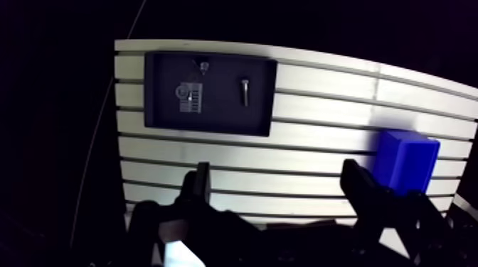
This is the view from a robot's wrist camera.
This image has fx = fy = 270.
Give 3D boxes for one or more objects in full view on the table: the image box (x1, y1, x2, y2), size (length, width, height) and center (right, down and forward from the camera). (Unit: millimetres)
1. dark gray tray: [144, 52, 277, 136]; [208, 131, 31]; [-49, -64, 438] mm

